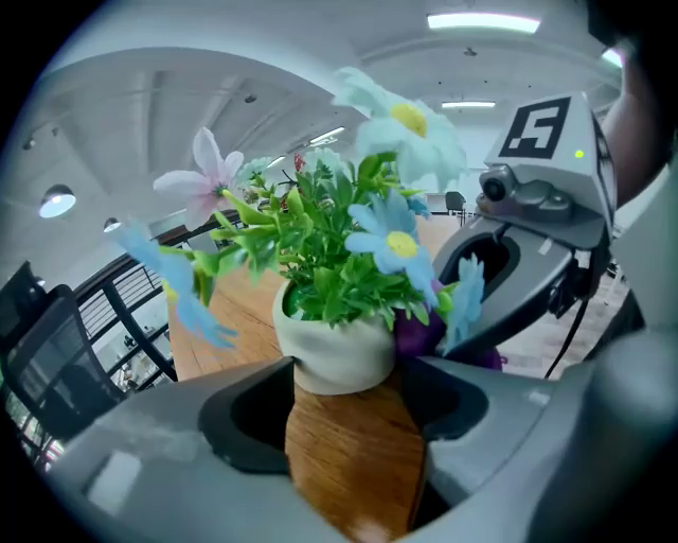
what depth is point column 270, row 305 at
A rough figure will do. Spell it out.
ten inches
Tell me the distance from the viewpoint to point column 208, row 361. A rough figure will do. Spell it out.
six inches
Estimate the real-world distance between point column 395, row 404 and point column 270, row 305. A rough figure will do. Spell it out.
nine inches
